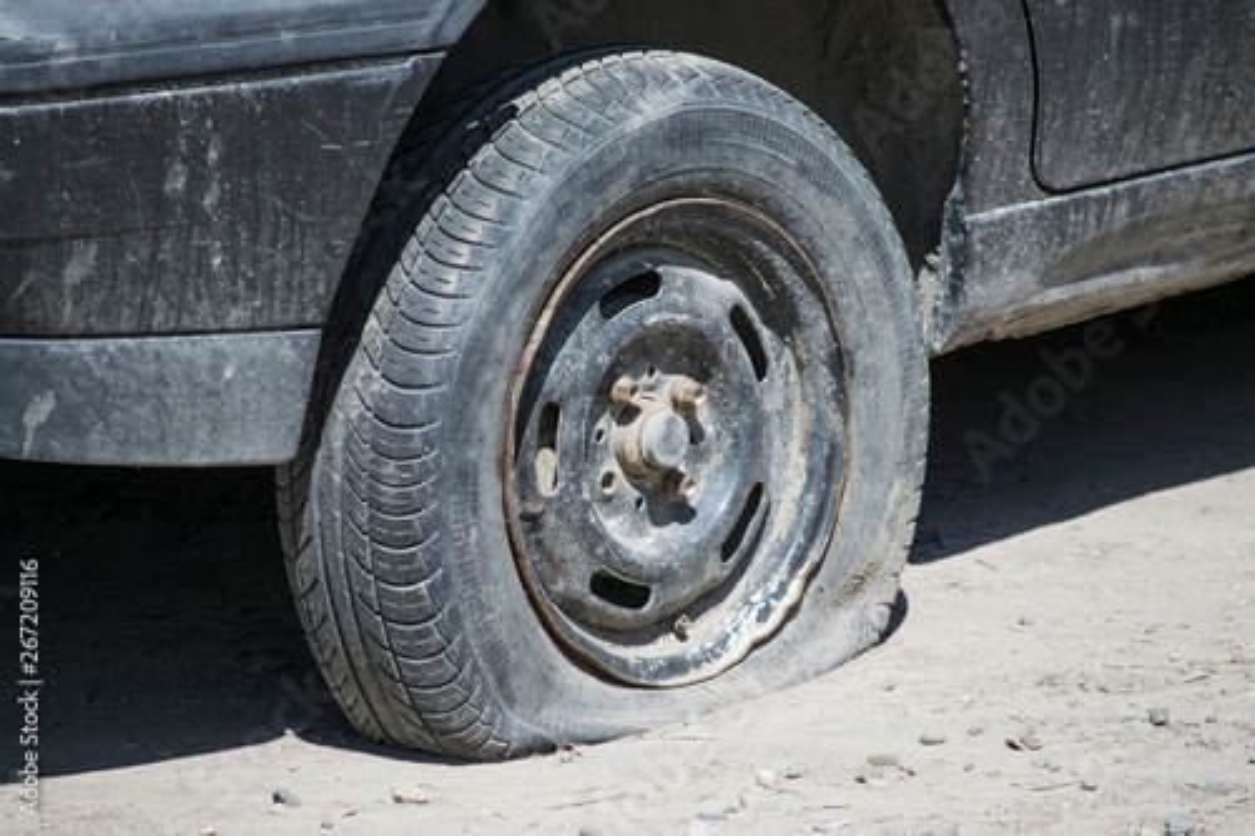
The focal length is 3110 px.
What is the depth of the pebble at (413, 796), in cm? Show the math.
Opposite edges: (391, 795), (429, 795)
Real size ≈ 5.8 cm
Size in the image = 429 - 391 = 38 px
Distance = focal length * real size / size in the image = 3110 * 5.8 / 38 = 474.7 cm
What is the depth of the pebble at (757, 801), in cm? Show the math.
Opposite edges: (740, 800), (779, 800)
Real size ≈ 5.9 cm
Size in the image = 779 - 740 = 39 px
Distance = focal length * real size / size in the image = 3110 * 5.9 / 39 = 470.5 cm
